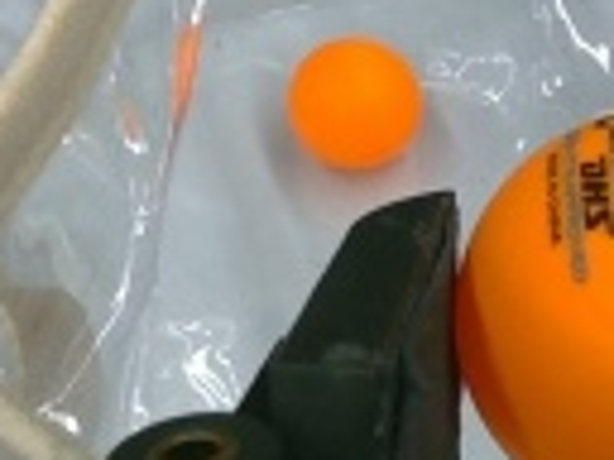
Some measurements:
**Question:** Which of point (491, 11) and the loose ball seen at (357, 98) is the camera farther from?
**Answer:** Point (491, 11) sits farther back.

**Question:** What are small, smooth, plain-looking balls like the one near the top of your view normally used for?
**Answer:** It looks like a table tennis ball, which is normally hit back and forth with paddles in a game.

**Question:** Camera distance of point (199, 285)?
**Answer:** The depth is 32.9 cm.

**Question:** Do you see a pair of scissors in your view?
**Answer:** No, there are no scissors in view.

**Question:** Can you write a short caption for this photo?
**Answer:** A dark gripper finger beside orange balls and shiny clear plastic.

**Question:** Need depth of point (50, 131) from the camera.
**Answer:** Its depth is about 12.1 cm.

